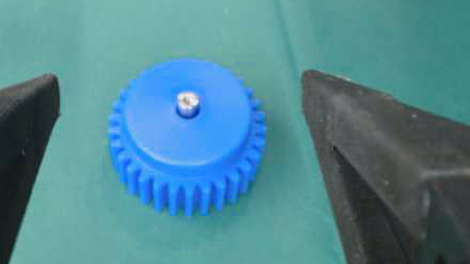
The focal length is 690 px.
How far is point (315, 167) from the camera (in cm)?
40.4
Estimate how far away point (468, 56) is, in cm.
45.1
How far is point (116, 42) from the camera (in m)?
0.46
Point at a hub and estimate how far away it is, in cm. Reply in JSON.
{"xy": [186, 103], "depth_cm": 37.7}
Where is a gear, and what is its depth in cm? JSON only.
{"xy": [186, 133], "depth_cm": 37.4}
